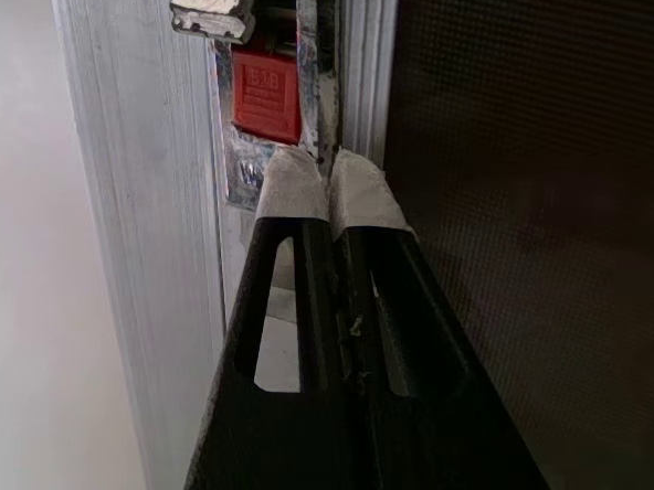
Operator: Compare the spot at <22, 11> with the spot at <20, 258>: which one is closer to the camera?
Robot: the spot at <22, 11>
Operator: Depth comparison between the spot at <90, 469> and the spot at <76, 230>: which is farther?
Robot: the spot at <90, 469>
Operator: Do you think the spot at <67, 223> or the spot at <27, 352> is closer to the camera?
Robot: the spot at <67, 223>
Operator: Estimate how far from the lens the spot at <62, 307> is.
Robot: 67.6 cm
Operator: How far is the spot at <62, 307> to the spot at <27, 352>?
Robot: 13.2 cm
